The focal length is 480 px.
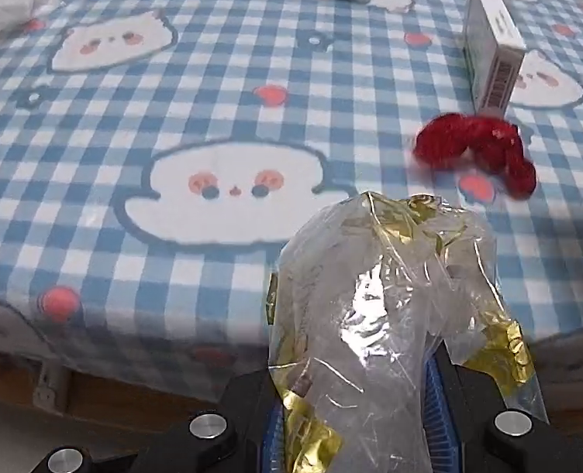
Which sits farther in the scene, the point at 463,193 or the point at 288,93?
the point at 288,93

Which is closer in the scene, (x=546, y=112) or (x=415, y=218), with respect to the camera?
(x=415, y=218)

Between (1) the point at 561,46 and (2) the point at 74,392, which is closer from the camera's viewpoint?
(1) the point at 561,46

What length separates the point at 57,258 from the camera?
22.7 centimetres

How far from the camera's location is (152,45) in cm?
33.9

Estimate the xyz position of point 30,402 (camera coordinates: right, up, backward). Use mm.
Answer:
(-303, -187, -464)

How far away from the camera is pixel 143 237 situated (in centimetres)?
23.7

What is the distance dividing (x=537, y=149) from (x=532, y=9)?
24.8 centimetres

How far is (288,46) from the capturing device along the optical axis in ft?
1.124

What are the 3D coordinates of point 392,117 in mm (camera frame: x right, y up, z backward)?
(65, 78, -298)

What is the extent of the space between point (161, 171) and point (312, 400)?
201 millimetres

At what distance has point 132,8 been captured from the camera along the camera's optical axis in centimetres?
37.5

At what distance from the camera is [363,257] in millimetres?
106

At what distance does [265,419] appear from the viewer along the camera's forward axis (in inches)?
3.25

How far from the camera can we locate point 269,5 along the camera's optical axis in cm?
38.0

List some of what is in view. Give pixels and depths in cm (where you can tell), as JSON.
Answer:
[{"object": "clear wrapper", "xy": [386, 336]}, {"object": "white box", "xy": [491, 53], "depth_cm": 26.9}, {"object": "red net", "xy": [479, 142]}]

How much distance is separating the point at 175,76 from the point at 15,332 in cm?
19.8

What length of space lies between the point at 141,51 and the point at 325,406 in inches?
12.72
